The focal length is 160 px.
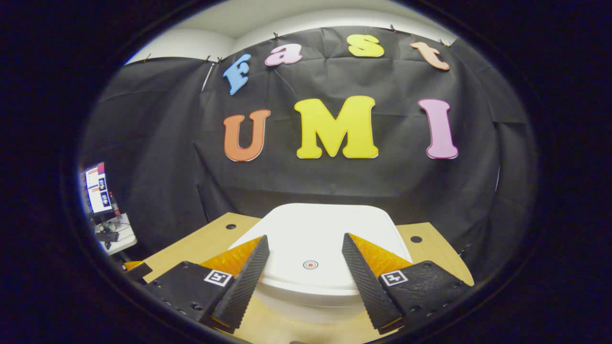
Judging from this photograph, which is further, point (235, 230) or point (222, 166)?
point (222, 166)

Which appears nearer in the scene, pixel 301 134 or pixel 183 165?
pixel 301 134

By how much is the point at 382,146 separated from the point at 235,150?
743mm

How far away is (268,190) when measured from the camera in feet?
2.450

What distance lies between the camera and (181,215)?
0.772 m

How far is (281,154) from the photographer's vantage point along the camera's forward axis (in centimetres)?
70.4

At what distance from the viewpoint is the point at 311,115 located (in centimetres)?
62.3

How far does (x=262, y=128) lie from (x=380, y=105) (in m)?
0.575

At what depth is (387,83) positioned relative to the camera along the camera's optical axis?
486 millimetres

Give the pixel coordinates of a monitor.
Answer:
(98,188)

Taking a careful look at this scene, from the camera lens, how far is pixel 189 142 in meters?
0.796

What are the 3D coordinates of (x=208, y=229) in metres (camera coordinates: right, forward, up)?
(-0.486, 0.591, -0.287)

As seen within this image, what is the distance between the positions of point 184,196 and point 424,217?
1440mm

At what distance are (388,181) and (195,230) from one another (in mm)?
1312

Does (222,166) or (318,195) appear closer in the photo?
(318,195)

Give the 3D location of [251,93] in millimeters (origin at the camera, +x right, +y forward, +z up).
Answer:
(-325, 704, 548)

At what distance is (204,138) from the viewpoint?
80.7 centimetres

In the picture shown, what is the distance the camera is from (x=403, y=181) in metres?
0.547
